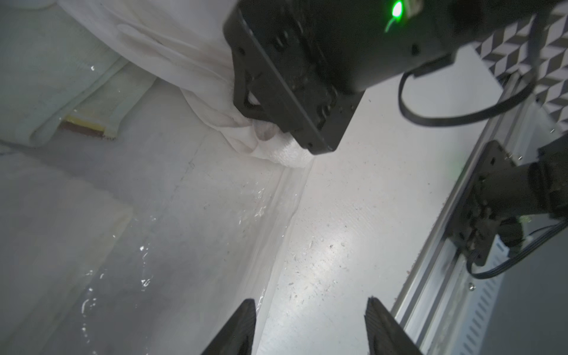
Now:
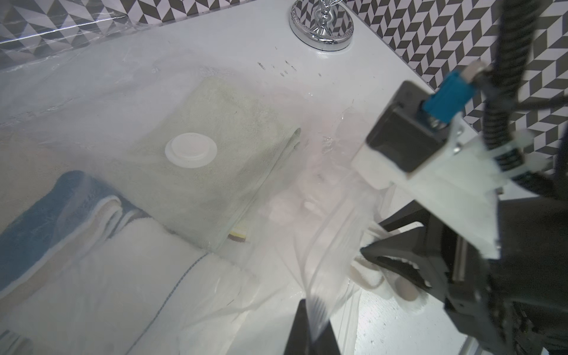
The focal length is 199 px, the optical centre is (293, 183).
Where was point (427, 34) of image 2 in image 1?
out of view
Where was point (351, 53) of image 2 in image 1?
out of view
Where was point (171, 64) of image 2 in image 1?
out of view
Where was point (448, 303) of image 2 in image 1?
moved
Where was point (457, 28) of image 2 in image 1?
out of view
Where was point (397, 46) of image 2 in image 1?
out of view
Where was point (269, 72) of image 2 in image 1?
out of view
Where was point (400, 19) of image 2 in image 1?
out of view
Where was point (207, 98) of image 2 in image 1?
out of view
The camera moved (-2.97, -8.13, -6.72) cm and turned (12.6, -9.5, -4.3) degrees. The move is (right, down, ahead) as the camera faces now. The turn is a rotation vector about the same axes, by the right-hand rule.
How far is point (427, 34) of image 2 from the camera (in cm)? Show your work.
In image 1: out of view, so can't triangulate
Depth ≈ 43.2 cm
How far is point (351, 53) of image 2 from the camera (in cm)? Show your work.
In image 1: out of view, so can't triangulate
Depth ≈ 45.8 cm
